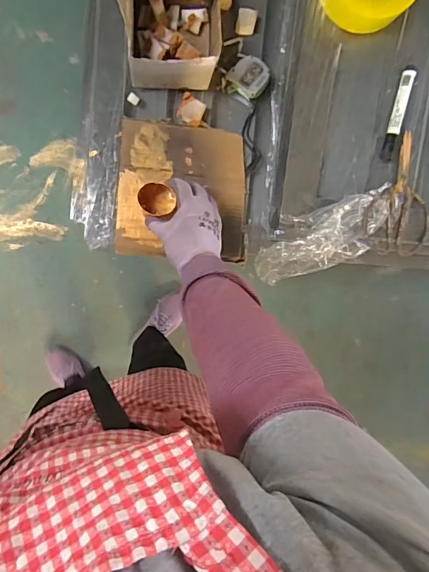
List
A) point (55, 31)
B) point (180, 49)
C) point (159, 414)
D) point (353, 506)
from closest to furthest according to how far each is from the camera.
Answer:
point (353, 506)
point (159, 414)
point (180, 49)
point (55, 31)

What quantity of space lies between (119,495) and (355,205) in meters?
0.53

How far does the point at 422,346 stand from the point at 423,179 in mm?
992

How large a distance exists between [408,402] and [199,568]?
1.55m

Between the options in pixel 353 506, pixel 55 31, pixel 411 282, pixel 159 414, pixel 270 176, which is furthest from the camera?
pixel 411 282

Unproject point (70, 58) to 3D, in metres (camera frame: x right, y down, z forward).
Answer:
(-0.440, -0.693, 1.196)

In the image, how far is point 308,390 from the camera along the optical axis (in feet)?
1.13

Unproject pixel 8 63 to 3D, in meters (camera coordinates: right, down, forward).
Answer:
(-0.641, -0.691, 1.195)

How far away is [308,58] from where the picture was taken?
60.1cm

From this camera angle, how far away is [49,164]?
122.9 centimetres

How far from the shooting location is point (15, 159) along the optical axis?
3.981ft

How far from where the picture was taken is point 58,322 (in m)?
1.28

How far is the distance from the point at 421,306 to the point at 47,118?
1.37m

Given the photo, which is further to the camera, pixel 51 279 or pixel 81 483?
pixel 51 279

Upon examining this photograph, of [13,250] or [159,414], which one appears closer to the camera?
[159,414]

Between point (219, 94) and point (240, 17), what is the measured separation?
0.12m

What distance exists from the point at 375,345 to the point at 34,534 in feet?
4.42

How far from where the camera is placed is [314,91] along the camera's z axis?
1.989ft

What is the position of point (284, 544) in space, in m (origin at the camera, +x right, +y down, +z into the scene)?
(0.032, 0.122, 0.196)

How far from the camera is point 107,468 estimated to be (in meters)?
0.25

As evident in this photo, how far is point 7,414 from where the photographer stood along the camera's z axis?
4.157ft

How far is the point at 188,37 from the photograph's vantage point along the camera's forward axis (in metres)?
0.66

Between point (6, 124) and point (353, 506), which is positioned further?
point (6, 124)
